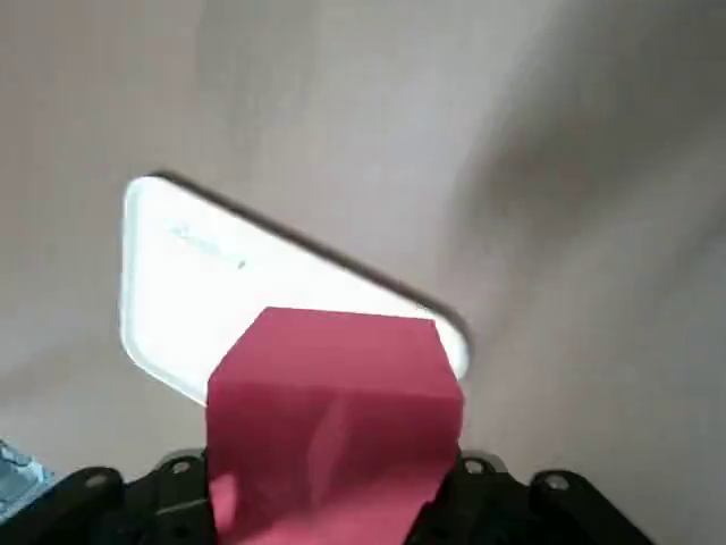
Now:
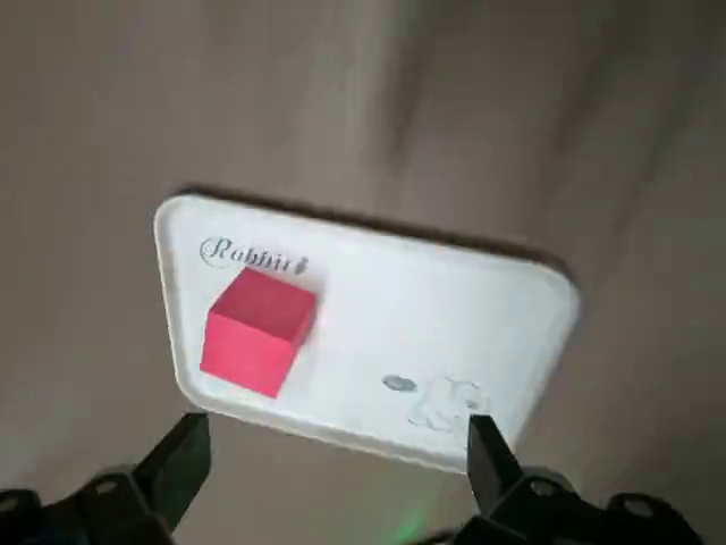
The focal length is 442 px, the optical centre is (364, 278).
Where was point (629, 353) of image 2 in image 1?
[527, 428]
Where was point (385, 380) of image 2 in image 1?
hidden
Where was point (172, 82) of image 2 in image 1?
[160, 75]
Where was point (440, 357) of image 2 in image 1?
hidden
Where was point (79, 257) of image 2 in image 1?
[57, 209]
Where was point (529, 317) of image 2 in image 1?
hidden
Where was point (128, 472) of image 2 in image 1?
on the gripper
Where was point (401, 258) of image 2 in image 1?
[333, 284]
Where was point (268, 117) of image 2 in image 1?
[236, 127]
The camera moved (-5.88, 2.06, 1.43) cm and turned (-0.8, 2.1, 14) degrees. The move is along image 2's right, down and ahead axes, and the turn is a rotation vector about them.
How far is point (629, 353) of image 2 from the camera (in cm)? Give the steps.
Same point in image 1: (527, 428)
Lens distortion: small
With the camera's turn undone = (527, 428) rotated by (0.8, -2.1, -14) degrees = (538, 378)
Disparity in x = 538 - 629 = -91 px
Pixels from centre = 538 - 364 = 174 px
Depth = (focal length * move right - pixels from centre * move ahead) / disparity = (442 * (-5.88) - 174 * 1.43) / (-91) = (-2598.96 - 248.82) / (-91) = -2847.78 / (-91) = 31.3 cm
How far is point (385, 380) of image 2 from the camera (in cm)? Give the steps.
Same point in image 1: hidden, so can't triangulate
Depth by eye: about 37.1 cm
